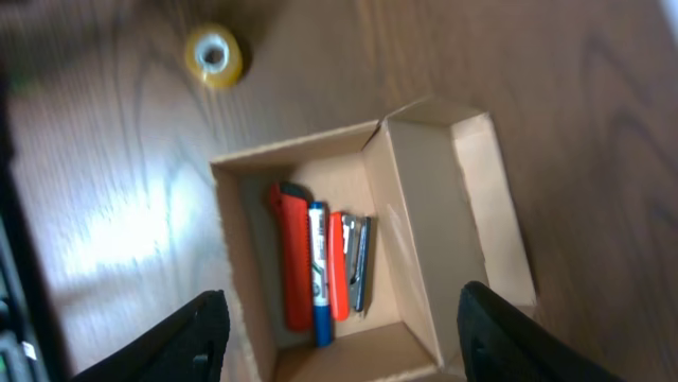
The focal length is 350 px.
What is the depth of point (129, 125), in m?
0.350
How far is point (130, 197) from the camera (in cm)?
34.6
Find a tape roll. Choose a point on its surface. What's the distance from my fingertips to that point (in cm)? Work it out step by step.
Where the fingertips would meet: at (335, 316), depth ≈ 9.5 cm
Tape roll: at (213, 49), depth ≈ 35.1 cm
Ahead = object depth - fingertip depth = 35.1 - 9.5 = 25.6 cm
Right of the fingertips ≈ -12.5 cm
Down from the fingertips ≈ -17.9 cm
Total distance = sqrt(ahead^2 + right^2 + down^2) = sqrt(25.6^2 + (-12.5)^2 + (-17.9)^2) = 33.6 cm
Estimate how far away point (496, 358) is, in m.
0.074
